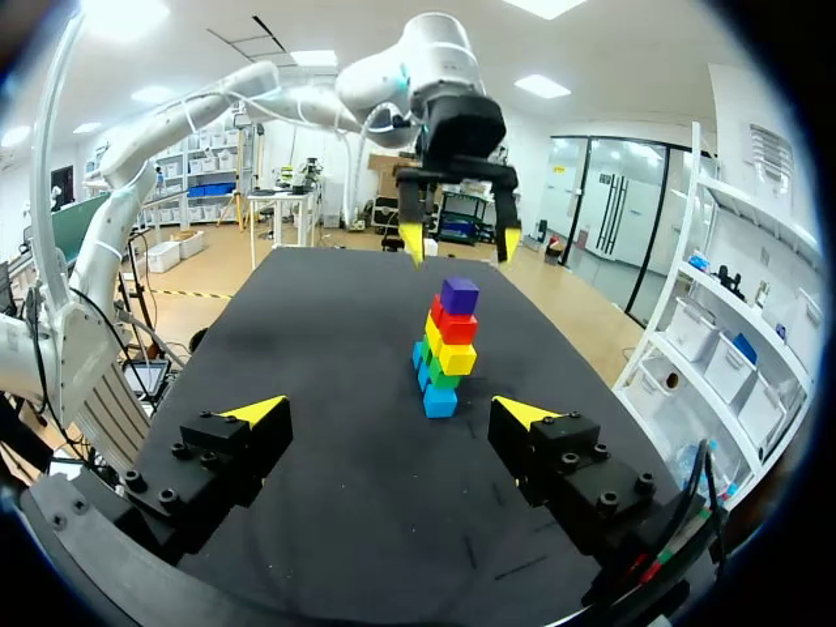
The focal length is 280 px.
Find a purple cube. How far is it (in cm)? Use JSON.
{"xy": [460, 294], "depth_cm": 27.0}
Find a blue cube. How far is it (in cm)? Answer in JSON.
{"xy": [439, 401], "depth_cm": 29.6}
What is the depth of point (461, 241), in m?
4.084
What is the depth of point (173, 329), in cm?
141.7
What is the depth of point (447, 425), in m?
0.299
